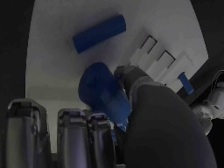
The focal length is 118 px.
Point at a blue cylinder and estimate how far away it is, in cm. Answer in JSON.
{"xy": [97, 34], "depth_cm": 10.2}
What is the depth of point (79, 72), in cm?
14.0
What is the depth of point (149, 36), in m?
0.128
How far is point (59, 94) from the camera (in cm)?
14.8
